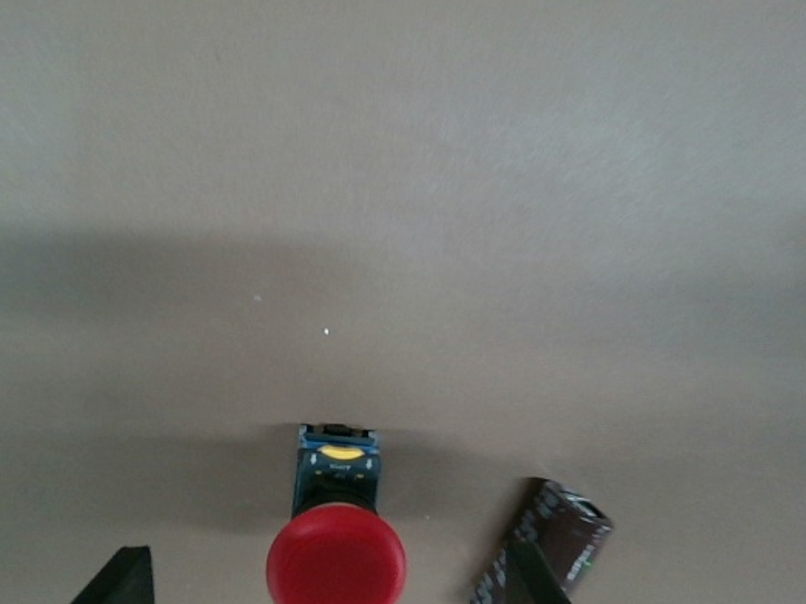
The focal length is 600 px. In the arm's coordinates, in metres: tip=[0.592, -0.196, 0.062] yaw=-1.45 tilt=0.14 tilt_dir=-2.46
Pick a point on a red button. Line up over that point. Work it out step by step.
Red button: at (336, 563)
Going straight down, the gripper lands at: (332, 557)
Error right in the picture: about 0.001 m
Error up in the picture: about 0.001 m
Picture right, in the arm's axes = (cos(yaw), sin(yaw)) = (cos(-1.45), sin(-1.45)) = (0.121, -0.993)
Picture up, in the arm's axes = (-sin(yaw), cos(yaw)) = (0.993, 0.121)
Move = error right * picture right + error up * picture up = 0.001 * (0.121, -0.993) + 0.001 * (0.993, 0.121) = (0.001, -0.001) m
Goal = tip + move = (0.592, -0.196) + (0.001, -0.001) = (0.593, -0.197) m
Length of the move = sqrt(0.001^2 + (-0.001)^2) = 0.001 m
Lined up before the move (within 0.02 m)? 0.001 < 0.02, so yes
